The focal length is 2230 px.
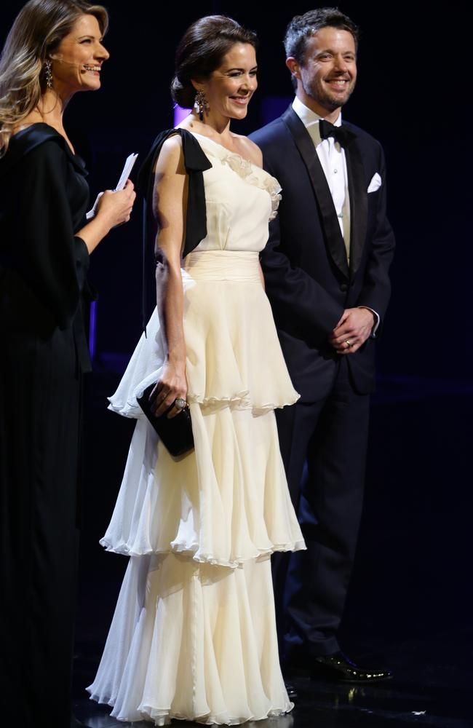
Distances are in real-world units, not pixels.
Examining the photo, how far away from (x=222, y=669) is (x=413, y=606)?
7.53 feet

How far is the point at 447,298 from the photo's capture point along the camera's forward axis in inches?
765

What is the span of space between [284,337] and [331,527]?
24.9 inches

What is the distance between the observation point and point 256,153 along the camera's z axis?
6535 millimetres

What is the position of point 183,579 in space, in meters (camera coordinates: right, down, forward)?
(-0.14, 0.57, 5.91)

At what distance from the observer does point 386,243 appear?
732 centimetres

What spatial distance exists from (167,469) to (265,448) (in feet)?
1.20

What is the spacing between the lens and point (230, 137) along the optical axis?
20.7ft

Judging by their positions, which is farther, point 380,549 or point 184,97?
point 380,549

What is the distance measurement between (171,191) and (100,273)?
15.0 m

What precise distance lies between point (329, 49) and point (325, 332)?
863 millimetres

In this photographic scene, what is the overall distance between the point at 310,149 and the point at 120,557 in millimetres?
2974

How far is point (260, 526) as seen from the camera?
19.7 feet

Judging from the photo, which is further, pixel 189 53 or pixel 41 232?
pixel 189 53

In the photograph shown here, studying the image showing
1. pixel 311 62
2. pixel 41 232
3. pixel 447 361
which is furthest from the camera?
pixel 447 361

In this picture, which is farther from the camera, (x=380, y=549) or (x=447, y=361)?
(x=447, y=361)

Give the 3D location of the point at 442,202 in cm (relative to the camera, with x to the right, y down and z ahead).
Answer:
(176, -138, 1906)

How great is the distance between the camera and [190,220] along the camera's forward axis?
585 cm

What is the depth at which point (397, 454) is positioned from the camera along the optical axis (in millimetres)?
13852

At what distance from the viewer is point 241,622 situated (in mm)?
5965

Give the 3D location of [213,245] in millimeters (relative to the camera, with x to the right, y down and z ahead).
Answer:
(-62, -319, 6020)

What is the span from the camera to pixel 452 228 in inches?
758

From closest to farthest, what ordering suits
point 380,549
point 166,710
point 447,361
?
point 166,710
point 380,549
point 447,361
